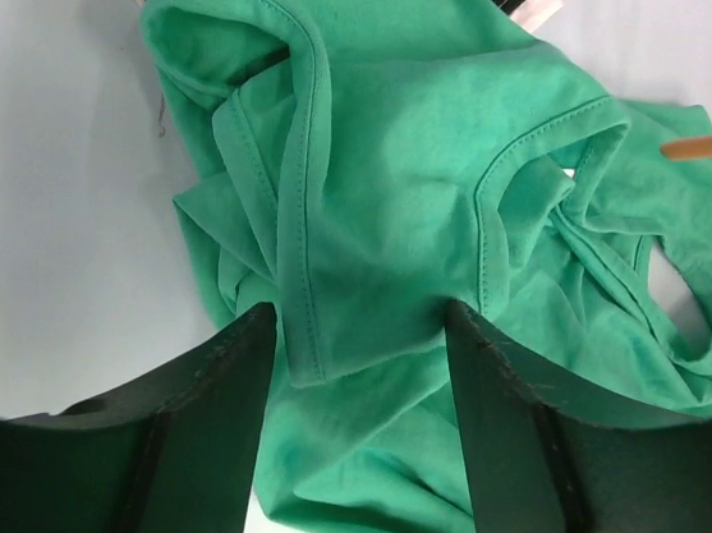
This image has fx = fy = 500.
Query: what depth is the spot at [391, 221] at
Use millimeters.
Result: ~141 mm
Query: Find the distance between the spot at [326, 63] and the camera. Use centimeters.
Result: ~14.0 cm
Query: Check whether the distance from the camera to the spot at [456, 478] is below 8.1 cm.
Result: no
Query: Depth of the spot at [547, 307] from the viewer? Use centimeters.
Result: ~21.2 cm
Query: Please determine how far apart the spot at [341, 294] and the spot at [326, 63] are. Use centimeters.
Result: ~6.6 cm
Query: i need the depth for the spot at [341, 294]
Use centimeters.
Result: ~14.1 cm
